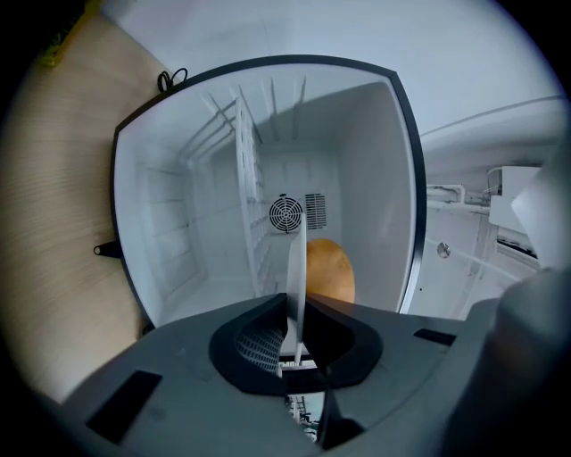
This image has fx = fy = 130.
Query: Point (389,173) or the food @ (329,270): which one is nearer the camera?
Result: food @ (329,270)
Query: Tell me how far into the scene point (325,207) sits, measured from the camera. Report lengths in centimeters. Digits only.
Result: 31.7
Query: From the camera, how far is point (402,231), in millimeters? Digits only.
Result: 132
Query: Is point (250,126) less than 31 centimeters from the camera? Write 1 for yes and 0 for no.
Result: 1
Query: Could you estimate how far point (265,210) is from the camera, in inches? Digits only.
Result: 11.9
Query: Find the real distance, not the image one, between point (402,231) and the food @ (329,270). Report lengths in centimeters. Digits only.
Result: 10.6
